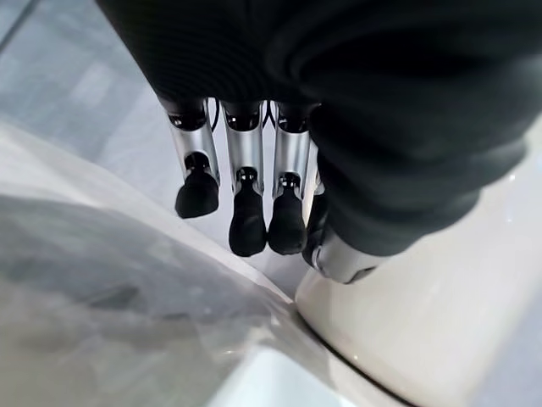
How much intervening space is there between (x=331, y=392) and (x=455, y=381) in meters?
0.107

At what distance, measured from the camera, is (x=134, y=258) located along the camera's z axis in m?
0.099

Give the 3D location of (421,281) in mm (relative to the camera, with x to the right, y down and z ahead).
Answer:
(75, 33, 138)

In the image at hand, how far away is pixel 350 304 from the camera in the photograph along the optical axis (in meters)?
0.139

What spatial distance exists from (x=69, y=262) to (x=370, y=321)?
0.126 metres

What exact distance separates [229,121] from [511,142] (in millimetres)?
109

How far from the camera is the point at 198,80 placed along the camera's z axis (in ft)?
0.231

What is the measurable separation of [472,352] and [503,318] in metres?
0.029

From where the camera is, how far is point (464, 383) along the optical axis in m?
0.134

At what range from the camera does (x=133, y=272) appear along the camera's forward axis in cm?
9.0

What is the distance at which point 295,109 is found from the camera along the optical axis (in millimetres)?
112

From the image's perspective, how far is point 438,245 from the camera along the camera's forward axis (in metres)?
0.148

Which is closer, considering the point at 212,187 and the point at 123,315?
the point at 123,315

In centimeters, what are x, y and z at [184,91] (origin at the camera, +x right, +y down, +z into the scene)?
(-2.7, -3.7, 7.8)

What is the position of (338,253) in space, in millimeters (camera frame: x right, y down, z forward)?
(25, 14, 105)

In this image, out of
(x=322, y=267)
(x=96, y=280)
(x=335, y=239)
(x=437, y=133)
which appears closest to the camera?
(x=437, y=133)

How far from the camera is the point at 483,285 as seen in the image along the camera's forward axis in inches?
5.66

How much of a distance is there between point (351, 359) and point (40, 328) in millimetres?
125

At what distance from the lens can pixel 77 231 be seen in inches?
3.72

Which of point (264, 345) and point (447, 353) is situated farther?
point (447, 353)

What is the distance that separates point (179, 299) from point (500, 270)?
0.551 ft

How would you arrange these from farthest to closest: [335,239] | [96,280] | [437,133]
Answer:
[335,239] > [96,280] > [437,133]

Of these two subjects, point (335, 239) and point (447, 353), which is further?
point (447, 353)
